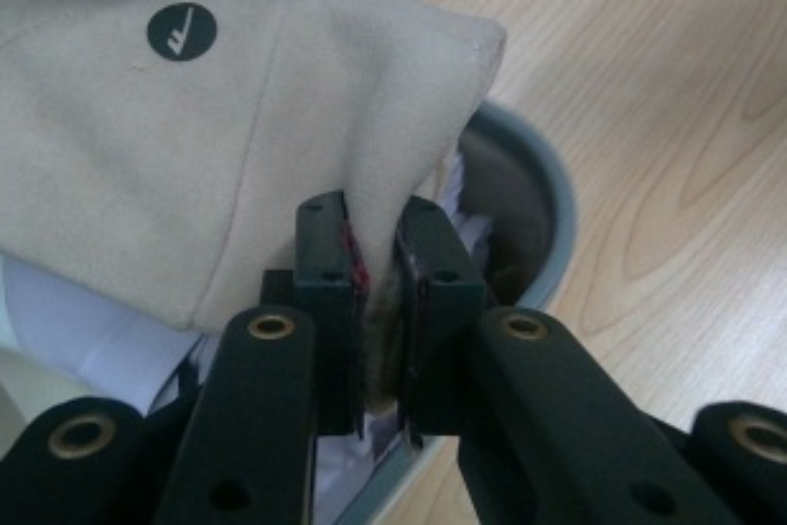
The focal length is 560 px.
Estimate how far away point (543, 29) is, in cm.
27.0
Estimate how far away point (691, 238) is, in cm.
21.0
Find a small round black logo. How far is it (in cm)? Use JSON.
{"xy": [184, 24], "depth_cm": 13.0}
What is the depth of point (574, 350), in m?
0.068
